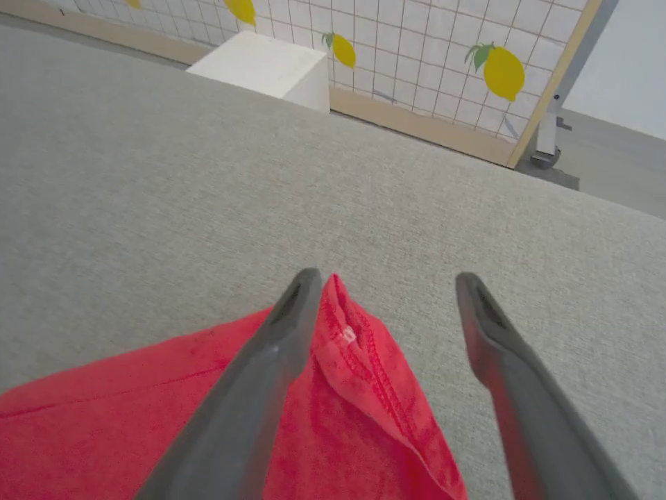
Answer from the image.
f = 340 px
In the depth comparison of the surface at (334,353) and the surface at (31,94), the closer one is the surface at (334,353).
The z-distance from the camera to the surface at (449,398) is 0.157 m.
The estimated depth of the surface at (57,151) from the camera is 0.259 m.
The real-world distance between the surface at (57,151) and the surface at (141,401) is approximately 0.202 m.
